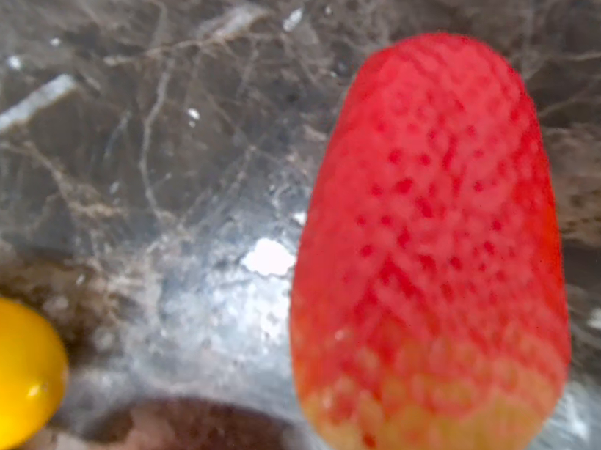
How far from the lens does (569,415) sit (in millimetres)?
96

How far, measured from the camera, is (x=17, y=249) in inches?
4.96

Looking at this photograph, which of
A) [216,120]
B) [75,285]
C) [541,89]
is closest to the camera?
[541,89]

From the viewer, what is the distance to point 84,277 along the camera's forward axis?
0.12m

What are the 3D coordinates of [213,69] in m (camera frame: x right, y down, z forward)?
(-0.015, -0.028, 0.099)

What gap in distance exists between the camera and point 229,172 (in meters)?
0.10

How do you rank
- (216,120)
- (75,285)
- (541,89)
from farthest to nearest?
1. (75,285)
2. (216,120)
3. (541,89)

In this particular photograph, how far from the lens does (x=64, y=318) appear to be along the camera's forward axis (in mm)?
128

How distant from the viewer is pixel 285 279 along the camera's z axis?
0.354 feet

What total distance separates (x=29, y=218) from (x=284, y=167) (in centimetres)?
5.5

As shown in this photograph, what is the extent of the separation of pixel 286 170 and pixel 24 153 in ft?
0.18

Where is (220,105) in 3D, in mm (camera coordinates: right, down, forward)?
(-14, -22, 101)

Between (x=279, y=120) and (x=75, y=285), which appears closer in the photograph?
(x=279, y=120)

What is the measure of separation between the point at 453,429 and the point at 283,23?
0.07 meters

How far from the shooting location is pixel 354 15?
0.286 ft

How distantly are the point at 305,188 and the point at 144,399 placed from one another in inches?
2.36

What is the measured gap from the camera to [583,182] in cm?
8.2

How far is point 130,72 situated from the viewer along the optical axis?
105mm

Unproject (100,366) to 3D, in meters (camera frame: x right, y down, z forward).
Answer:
(-0.040, 0.028, 0.129)

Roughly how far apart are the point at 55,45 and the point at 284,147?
0.05 metres

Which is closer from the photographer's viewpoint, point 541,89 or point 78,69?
point 541,89

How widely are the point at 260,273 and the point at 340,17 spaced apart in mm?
51
